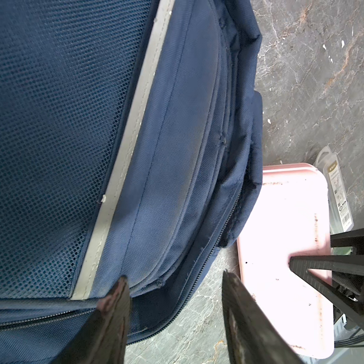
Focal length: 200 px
[request] does the gripper need to shift left to line up with the student bag @ 13,141
[reply] Yep.
[request] How far must the end effector move forward until its tips are level with the student bag @ 13,141 in cm?
[reply] 3.2
[request] My fingers vs the pink case @ 287,220: how far apart, left to right in cm? Use signs: + is right.
[reply] 11.2
[request] What is the remaining forward travel for the fingers to reach the pink case @ 287,220 in cm?
[reply] 9.9
